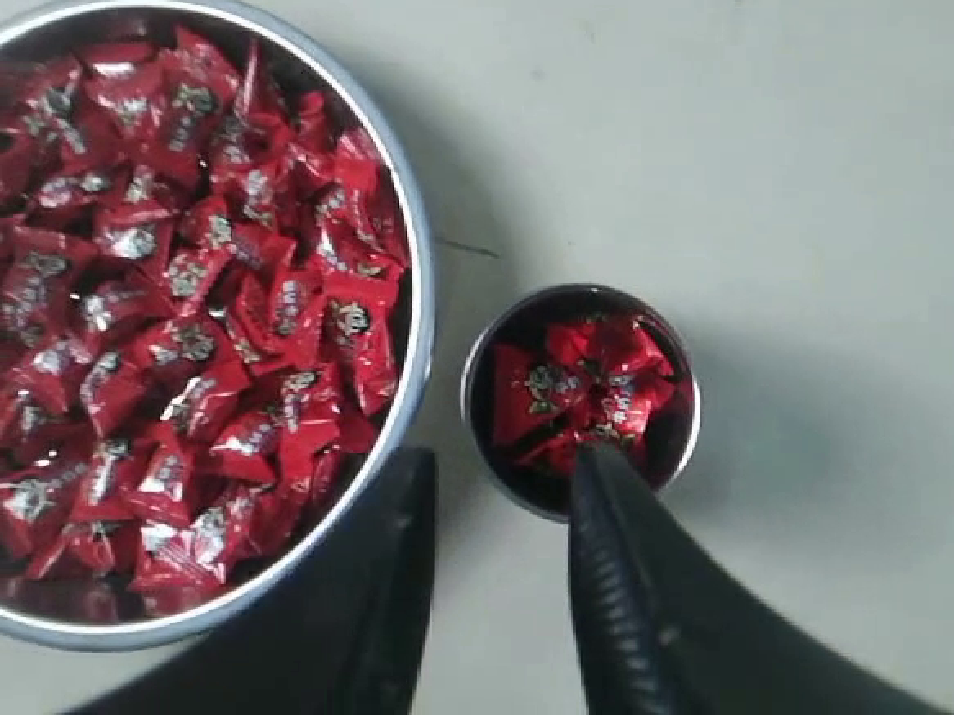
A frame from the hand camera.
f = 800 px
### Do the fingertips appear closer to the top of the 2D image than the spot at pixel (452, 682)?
yes

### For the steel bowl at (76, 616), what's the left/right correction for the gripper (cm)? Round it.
15 left

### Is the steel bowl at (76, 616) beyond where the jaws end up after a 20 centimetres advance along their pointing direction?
no

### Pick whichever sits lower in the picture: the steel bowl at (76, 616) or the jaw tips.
the steel bowl at (76, 616)

